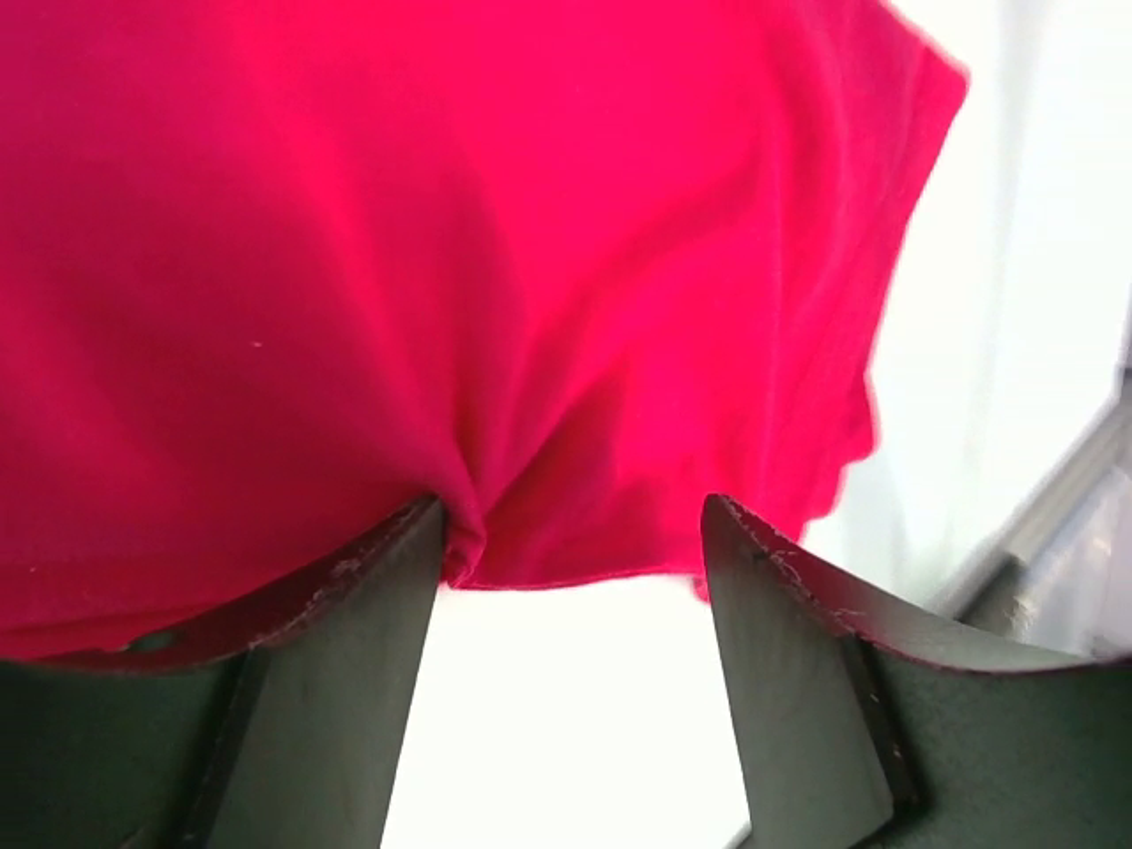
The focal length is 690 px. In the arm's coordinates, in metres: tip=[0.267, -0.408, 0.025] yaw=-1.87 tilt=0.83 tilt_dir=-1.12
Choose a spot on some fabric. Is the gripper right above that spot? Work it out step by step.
Fabric: pixel (536, 264)
Where the gripper would land: (532, 494)
Gap right in the picture ≈ 0.004 m
Gap up in the picture ≈ 0.051 m
Picture right, in the arm's axes = (cos(yaw), sin(yaw)) = (cos(-1.87), sin(-1.87)) = (-0.295, -0.956)
Picture up, in the arm's axes = (-sin(yaw), cos(yaw)) = (0.956, -0.295)
Move = gap right · picture right + gap up · picture up = 0.004 · (-0.295, -0.956) + 0.051 · (0.956, -0.295) = (0.048, -0.019) m
Goal = tip + move = (0.267, -0.408) + (0.048, -0.019) = (0.315, -0.427) m
Length of the move = √(0.048² + (-0.019)²) = 0.052 m
Lined up (within 0.02 m)? 0.052 ≥ 0.02, so no
